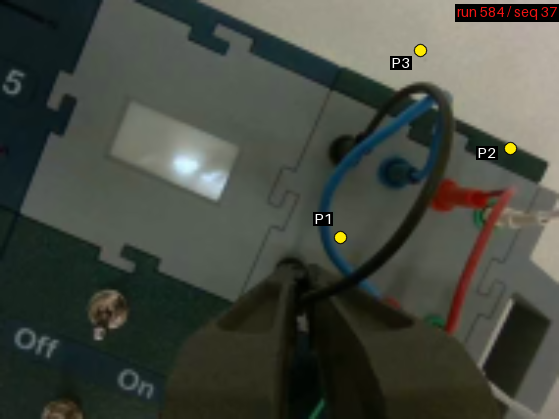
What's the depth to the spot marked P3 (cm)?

The camera is 26.0cm from the spot marked P3.

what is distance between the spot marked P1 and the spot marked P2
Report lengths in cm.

roughly 8.1cm

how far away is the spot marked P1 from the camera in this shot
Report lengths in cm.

Close to 18.2cm.

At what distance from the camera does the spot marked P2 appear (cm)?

It's about 18.2cm away.

